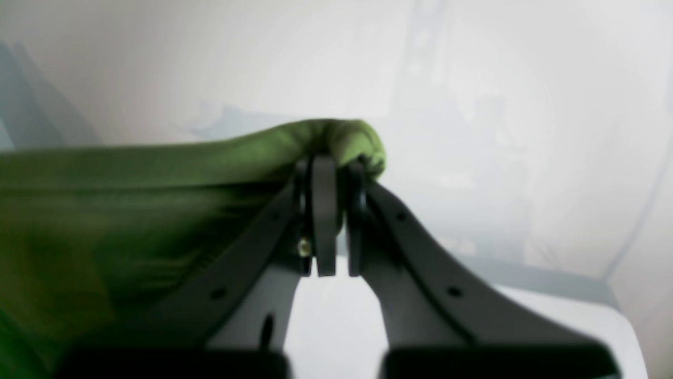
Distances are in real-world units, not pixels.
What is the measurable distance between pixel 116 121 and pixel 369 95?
0.549m

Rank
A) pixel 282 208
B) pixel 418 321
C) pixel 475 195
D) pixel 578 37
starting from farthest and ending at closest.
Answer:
pixel 475 195, pixel 578 37, pixel 282 208, pixel 418 321

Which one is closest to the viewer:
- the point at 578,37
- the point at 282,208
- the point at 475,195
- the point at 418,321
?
the point at 418,321

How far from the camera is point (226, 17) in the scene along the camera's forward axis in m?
0.469

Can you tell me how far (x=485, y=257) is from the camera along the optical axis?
2.139ft

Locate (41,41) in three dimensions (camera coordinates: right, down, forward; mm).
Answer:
(-575, -287, 547)

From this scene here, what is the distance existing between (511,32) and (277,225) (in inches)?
19.43

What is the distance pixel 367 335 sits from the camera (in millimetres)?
502

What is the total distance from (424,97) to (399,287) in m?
0.467

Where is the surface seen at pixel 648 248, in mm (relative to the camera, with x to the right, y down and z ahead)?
(620, 116, 565)

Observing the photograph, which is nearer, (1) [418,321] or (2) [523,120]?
(1) [418,321]

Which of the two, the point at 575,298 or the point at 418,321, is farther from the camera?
the point at 575,298

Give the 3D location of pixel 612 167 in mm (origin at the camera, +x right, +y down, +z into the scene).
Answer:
(476, -39, 493)

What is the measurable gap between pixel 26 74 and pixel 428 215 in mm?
898

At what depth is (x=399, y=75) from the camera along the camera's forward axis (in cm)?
47.1

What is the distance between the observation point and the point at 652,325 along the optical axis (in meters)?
0.678

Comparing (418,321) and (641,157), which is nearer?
(418,321)

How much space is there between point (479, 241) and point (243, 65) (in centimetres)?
59.1

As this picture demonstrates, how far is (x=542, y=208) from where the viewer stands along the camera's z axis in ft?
1.830

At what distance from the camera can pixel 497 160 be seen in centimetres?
52.1

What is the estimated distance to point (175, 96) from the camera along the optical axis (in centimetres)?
56.2

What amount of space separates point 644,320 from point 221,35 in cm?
110.5

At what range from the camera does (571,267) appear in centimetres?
62.3
